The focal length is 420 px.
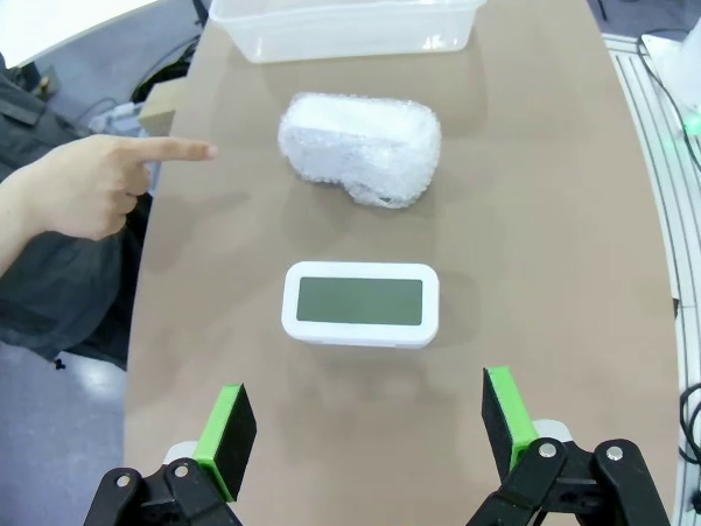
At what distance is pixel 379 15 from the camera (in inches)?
16.34

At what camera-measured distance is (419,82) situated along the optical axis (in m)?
0.476

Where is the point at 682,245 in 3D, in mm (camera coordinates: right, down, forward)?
(499, -28, 499)

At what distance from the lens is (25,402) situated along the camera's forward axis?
4.628ft

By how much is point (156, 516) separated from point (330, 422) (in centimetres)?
30.4

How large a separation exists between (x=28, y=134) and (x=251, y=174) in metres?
0.309

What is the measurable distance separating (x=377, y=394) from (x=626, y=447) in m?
0.310

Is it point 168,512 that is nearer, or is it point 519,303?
point 168,512

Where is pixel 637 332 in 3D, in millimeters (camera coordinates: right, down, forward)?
(289, 70, 356)

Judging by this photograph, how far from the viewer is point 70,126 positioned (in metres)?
0.495

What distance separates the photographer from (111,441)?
1314mm

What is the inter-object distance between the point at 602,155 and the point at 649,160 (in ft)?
0.758

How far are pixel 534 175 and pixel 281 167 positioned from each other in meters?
0.280

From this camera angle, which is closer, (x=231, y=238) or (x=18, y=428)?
(x=231, y=238)

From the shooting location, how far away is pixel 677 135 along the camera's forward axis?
55.1 centimetres

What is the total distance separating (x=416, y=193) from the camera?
39.5 cm

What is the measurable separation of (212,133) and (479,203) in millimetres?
332

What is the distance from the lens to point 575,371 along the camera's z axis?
1.172 feet

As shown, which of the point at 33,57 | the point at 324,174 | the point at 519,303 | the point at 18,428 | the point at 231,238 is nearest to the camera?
the point at 519,303

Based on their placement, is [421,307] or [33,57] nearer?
[421,307]

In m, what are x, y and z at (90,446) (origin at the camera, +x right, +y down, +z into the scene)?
(-1.012, 0.702, 1.317)

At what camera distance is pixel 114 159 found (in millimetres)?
284

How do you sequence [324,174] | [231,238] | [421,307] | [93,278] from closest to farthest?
1. [421,307]
2. [324,174]
3. [231,238]
4. [93,278]
